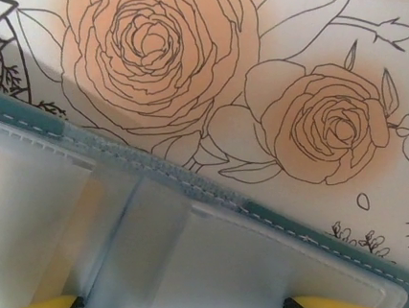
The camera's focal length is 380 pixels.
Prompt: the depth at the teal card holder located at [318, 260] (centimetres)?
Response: 8.6 centimeters.

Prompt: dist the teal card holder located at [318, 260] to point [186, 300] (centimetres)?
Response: 3.2 centimeters.

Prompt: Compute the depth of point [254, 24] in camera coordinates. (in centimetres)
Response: 7.7 centimeters.

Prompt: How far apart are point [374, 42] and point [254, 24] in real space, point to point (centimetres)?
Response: 2.5 centimeters.

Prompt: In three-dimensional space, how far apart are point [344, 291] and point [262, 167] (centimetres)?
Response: 3.6 centimeters.

